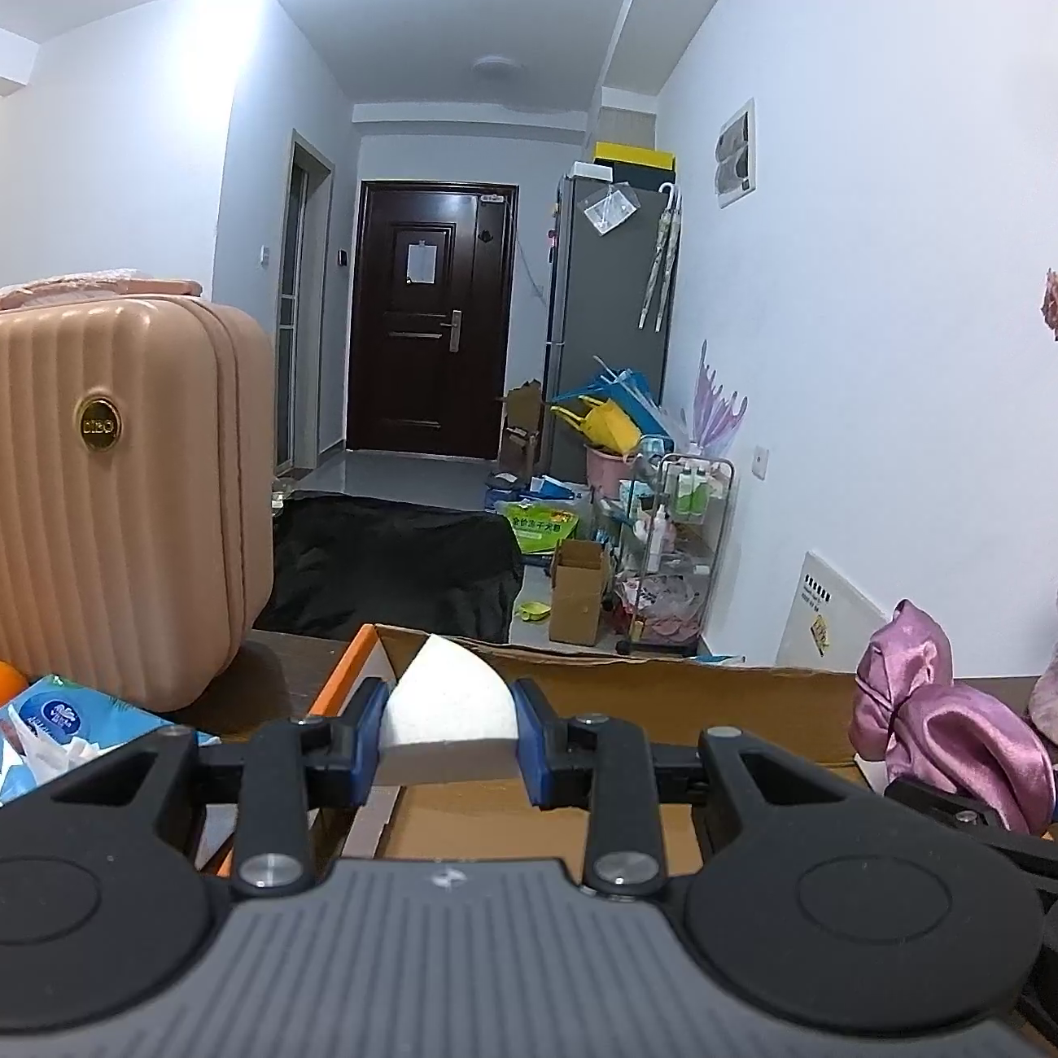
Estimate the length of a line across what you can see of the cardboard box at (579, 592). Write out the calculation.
Physical size ≈ 17.1 cm
Edge pixels: (552, 589), (603, 595)
Apparent size = √((603 − 552)² + (595 − 589)²) = 51 px
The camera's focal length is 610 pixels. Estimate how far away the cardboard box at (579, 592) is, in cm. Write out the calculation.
Distance from the camera = focal length × physical size ÷ apparent size = 610 × 17.1 ÷ 51 = 204.5 cm
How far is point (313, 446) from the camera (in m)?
3.966
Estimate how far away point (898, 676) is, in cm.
17.7
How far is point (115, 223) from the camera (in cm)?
214.0
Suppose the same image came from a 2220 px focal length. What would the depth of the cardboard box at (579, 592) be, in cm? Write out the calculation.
Distance from the camera = focal length × physical size ÷ apparent size = 2220 × 17.1 ÷ 51 = 744.4 cm
